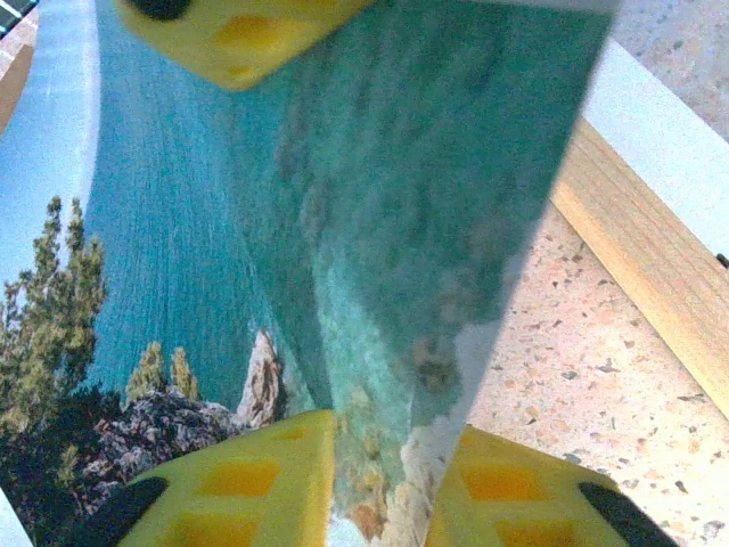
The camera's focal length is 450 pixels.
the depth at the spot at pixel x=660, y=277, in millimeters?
144mm
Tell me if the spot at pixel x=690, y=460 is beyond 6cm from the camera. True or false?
true
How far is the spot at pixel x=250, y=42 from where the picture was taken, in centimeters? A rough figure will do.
6cm
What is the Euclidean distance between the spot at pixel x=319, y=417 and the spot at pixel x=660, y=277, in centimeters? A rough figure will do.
12cm
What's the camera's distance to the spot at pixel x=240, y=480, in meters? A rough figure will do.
0.07m
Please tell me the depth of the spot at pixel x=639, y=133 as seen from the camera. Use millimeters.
157mm
